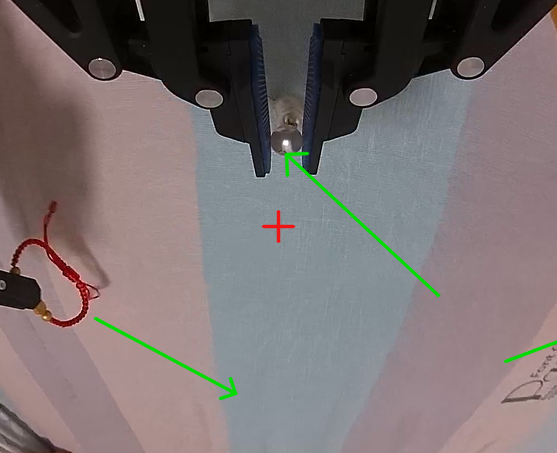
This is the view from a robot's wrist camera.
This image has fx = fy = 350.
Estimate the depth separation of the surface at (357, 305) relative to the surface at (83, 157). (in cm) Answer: By about 4.4 cm.
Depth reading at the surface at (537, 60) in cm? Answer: Looks like 14.1 cm.
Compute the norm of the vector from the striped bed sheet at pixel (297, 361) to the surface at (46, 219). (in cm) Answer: Somewhere around 23.4 cm.
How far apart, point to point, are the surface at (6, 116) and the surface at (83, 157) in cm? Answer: Just about 7.9 cm.
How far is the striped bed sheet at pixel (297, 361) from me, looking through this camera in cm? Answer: 27.6 cm.
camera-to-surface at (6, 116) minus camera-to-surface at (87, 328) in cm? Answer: Estimated -10.4 cm.
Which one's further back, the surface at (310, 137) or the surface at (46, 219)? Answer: That's the surface at (46, 219).
